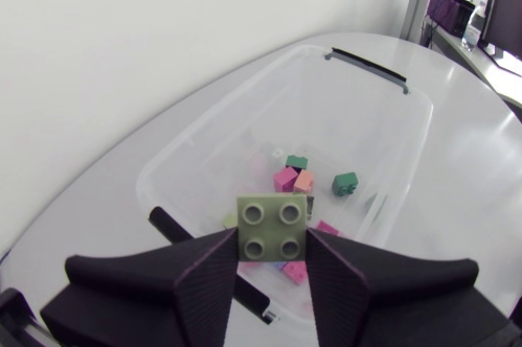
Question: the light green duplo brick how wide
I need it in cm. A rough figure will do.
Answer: Around 3 cm, I'd say.

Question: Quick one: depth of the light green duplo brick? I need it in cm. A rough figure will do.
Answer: About 11 cm.

